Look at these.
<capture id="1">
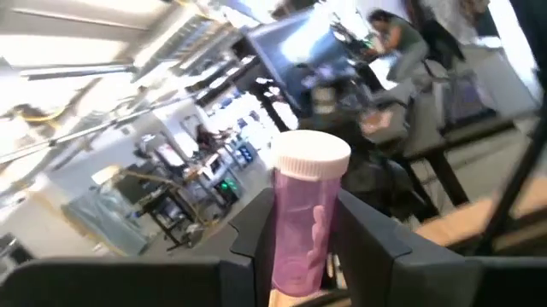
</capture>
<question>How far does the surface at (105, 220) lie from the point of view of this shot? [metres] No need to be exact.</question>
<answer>4.6</answer>
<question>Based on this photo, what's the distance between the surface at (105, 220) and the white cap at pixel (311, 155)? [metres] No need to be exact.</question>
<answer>5.5</answer>
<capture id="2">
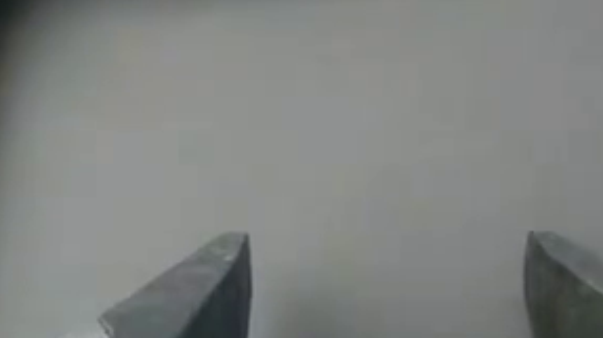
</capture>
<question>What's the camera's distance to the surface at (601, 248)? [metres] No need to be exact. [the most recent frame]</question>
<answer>0.1</answer>
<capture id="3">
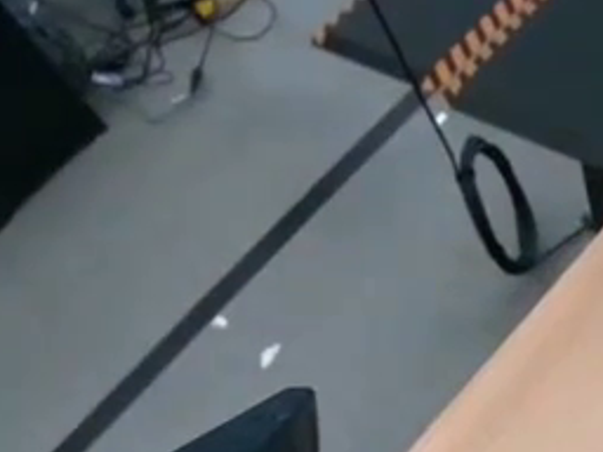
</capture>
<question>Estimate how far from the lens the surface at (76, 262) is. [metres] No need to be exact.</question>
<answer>2.2</answer>
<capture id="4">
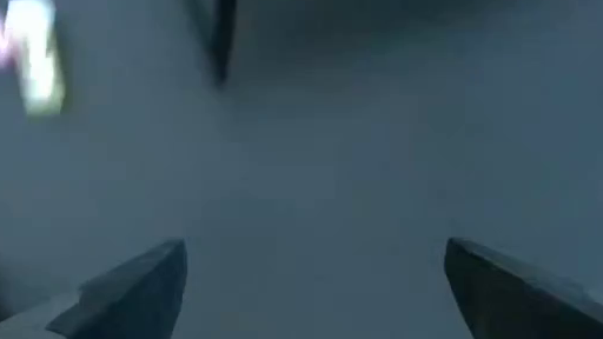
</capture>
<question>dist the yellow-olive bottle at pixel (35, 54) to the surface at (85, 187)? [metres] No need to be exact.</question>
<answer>0.1</answer>
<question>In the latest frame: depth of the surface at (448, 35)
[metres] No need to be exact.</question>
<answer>0.3</answer>
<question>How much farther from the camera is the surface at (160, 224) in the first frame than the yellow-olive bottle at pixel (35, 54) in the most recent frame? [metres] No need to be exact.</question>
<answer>4.3</answer>
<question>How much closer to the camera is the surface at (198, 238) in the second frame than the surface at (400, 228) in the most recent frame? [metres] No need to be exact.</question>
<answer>0.2</answer>
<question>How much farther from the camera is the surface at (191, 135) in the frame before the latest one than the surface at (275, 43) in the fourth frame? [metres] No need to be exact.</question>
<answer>2.0</answer>
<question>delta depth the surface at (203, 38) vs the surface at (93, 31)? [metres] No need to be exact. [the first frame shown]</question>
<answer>1.2</answer>
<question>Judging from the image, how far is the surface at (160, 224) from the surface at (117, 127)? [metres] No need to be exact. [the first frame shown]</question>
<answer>1.9</answer>
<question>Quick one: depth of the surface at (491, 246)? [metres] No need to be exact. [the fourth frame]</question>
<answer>0.3</answer>
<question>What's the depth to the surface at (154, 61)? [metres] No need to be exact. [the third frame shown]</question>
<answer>2.6</answer>
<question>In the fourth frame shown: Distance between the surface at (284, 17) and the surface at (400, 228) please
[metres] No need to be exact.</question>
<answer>0.2</answer>
